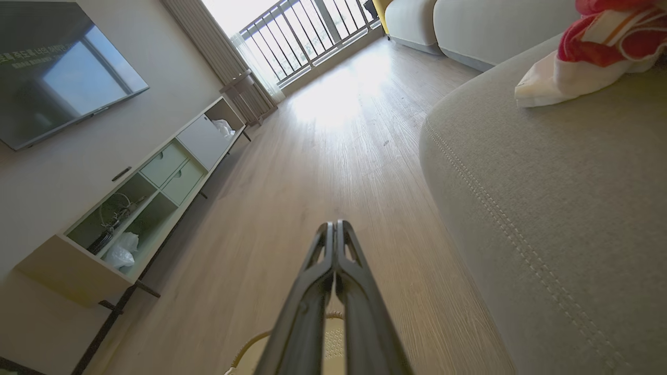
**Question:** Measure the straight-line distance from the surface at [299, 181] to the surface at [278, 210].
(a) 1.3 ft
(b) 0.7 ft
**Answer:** b

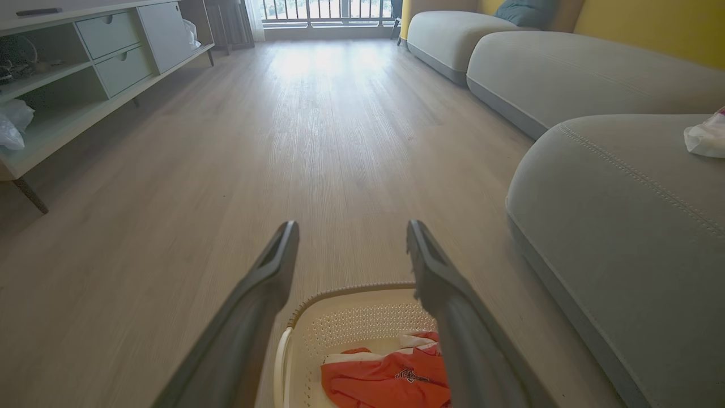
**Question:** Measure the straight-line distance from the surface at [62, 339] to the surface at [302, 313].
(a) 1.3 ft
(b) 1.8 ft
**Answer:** b

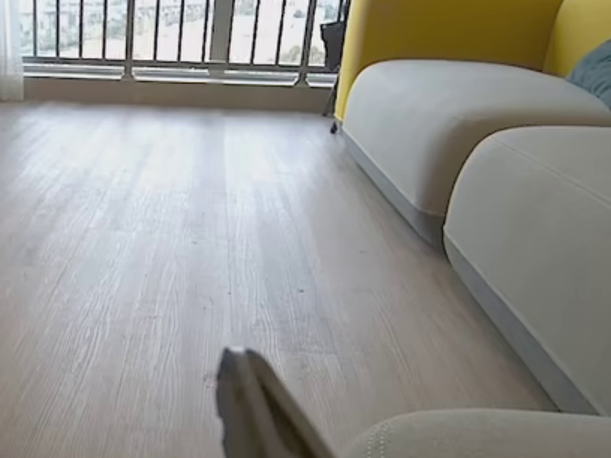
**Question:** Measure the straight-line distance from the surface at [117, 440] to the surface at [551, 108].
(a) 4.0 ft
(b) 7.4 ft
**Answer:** a

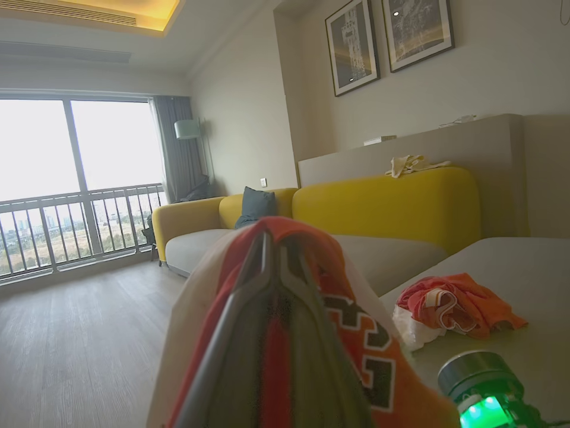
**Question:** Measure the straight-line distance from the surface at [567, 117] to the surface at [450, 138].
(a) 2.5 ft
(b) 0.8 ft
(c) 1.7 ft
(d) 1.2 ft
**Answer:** c

